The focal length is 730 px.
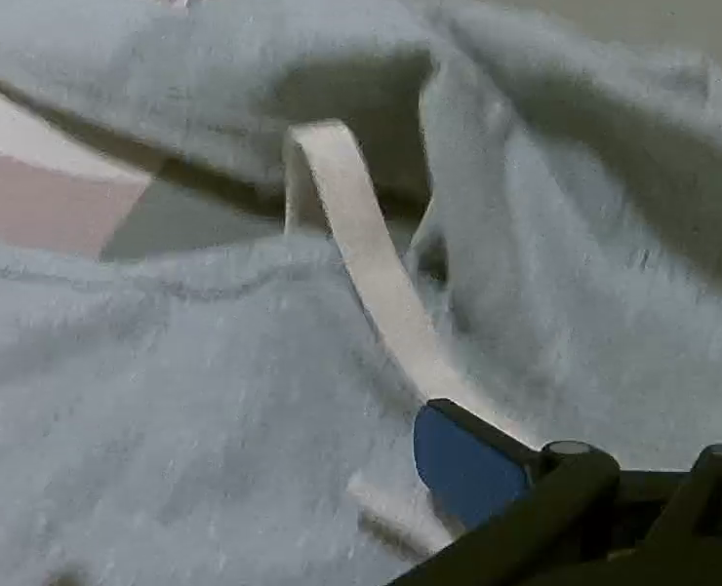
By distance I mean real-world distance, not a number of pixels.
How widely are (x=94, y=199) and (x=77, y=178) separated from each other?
0.017 metres

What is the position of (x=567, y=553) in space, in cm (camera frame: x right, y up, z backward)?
(2.5, -3.0, -7.9)

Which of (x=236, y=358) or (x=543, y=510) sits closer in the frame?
(x=543, y=510)

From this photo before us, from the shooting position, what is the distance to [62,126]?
0.987 feet

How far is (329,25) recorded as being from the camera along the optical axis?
20.2 cm

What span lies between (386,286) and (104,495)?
0.307 feet

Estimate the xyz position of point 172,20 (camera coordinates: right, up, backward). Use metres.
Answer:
(-0.064, 0.096, -0.238)

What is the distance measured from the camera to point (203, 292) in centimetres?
21.5

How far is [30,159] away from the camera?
11.45 inches

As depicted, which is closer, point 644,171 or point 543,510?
point 543,510

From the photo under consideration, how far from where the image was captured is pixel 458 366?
0.182 metres

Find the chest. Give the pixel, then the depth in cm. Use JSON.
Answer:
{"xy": [160, 362], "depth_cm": 20.6}

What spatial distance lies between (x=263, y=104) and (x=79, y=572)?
141 mm

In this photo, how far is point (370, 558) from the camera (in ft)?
0.535

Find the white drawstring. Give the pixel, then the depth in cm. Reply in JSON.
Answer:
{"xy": [355, 246], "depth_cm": 19.1}

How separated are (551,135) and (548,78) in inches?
0.56

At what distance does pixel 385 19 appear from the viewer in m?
0.201

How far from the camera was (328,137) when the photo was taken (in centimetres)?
19.3
